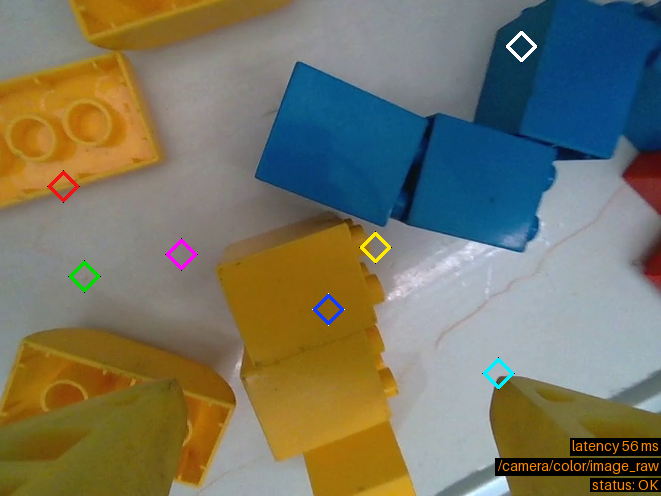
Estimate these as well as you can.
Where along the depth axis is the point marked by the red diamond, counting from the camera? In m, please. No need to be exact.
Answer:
The depth of the point marked by the red diamond is 0.12 metres.
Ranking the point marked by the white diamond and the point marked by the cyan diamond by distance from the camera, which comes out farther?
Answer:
Of the two, the point marked by the white diamond and the point marked by the cyan diamond, the farther is the point marked by the cyan diamond.
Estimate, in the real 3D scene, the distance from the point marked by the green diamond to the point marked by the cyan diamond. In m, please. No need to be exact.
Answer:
The real-world distance between the point marked by the green diamond and the point marked by the cyan diamond is approximately 0.16 metres.
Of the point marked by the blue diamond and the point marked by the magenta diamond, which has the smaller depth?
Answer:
Comparing how far the point marked by the blue diamond and the point marked by the magenta diamond are from the camera, the nearer is the point marked by the blue diamond.
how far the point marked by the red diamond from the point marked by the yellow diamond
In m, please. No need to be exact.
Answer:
The real-world distance between the point marked by the red diamond and the point marked by the yellow diamond is approximately 0.10 metres.
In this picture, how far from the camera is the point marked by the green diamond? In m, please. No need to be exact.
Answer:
In this image, the depth of the point marked by the green diamond is roughly 0.14 metres.
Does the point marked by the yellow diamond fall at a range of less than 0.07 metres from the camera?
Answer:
No
